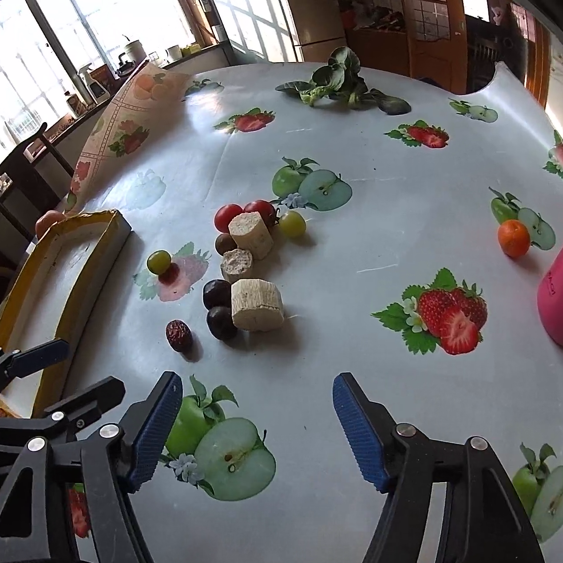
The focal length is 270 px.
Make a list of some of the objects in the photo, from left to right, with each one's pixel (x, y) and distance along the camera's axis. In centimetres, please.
green grape: [159, 261], 26.8 cm
brown round nut: [179, 335], 21.3 cm
red cherry tomato: [224, 215], 26.4 cm
brown round nut: [224, 243], 25.1 cm
beige cylindrical chunk: [236, 264], 23.9 cm
beige cylindrical chunk: [249, 231], 22.9 cm
beige cylindrical chunk: [256, 304], 18.7 cm
red cherry tomato: [267, 211], 25.2 cm
green grape: [291, 224], 24.2 cm
green leafy vegetable: [339, 80], 30.5 cm

